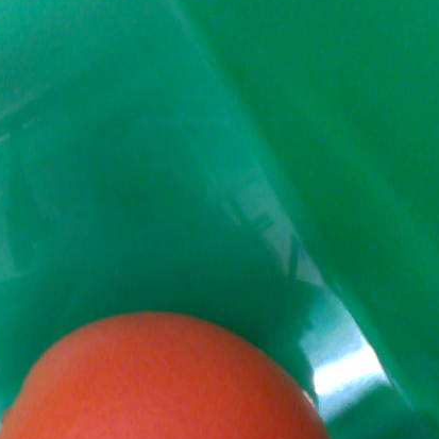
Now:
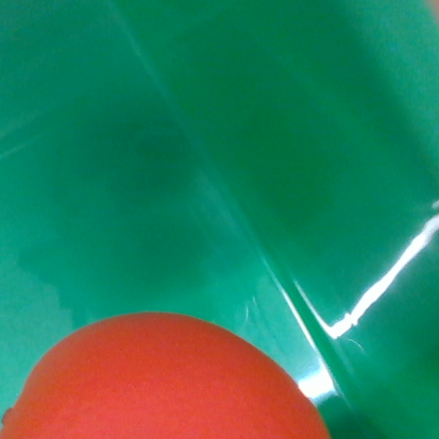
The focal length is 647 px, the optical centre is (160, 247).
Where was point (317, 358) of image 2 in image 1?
[359, 333]
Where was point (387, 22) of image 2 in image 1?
out of view
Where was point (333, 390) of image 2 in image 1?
[383, 379]
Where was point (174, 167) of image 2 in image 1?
[145, 40]
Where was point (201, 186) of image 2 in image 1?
[186, 71]
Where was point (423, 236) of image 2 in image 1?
out of view
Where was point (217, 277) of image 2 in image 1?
[211, 212]
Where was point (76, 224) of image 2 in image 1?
out of view
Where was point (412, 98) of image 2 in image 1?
out of view
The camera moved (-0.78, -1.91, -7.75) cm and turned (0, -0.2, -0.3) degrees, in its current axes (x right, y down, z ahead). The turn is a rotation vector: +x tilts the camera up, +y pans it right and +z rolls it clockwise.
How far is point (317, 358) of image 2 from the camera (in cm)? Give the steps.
In image 1: (359, 333)
Lens distortion: small
Without the rotation = (359, 333) rotated by (0, 0.2, 0.3) degrees = (361, 334)
Shift in x = 361 - 317 = 44 px
Pixels from centre = 361 - 160 = 201 px
Depth = (focal length * move right - pixels from centre * move ahead) / shift = (647 * (-0.78) - 201 * (-7.75)) / 44 = (-504.66 - (-1557.75)) / 44 = 1053.09 / 44 = 23.9 cm
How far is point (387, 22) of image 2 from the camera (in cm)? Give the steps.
In image 1: out of view, so can't triangulate
Depth ~ 22.1 cm
